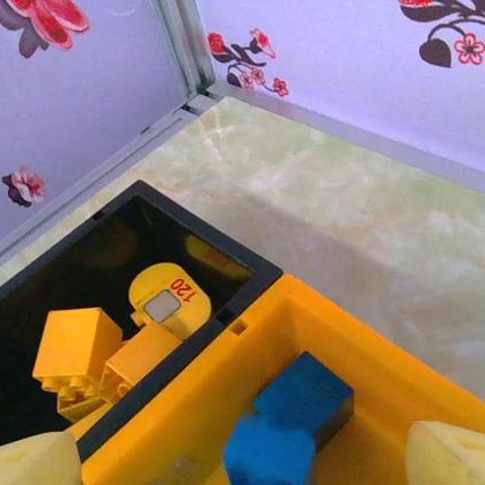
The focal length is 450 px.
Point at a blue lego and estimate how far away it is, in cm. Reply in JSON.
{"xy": [307, 398], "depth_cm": 21.3}
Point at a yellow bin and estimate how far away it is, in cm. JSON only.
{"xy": [158, 474], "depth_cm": 19.4}
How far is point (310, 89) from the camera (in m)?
0.42
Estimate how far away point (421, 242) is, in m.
0.29
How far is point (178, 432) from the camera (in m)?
0.19
